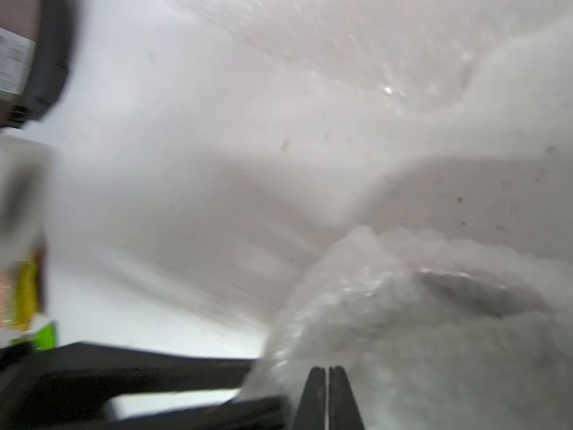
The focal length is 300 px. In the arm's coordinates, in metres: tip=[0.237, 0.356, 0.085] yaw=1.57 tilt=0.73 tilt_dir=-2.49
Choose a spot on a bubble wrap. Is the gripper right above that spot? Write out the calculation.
Bubble wrap: at (389, 17)
Going straight down, the gripper lands at: (390, 330)
Error right in the picture ≈ 0.004 m
Error up in the picture ≈ 0.153 m
Picture right, in the arm's axes = (cos(yaw), sin(yaw)) = (cos(1.57), sin(1.57)) = (0.001, 1.000)
Picture up, in the arm's axes = (-sin(yaw), cos(yaw)) = (-1.000, 0.001)
Move = error right · picture right + error up · picture up = 0.004 · (0.001, 1.000) + 0.153 · (-1.000, 0.001) = (-0.153, 0.004) m
New position = tip + move = (0.237, 0.356) + (-0.153, 0.004) = (0.084, 0.360) m
Distance to move = √((-0.153)² + 0.004²) = 0.153 m
Lined up (within 0.02 m)? 0.153 ≥ 0.02, so no
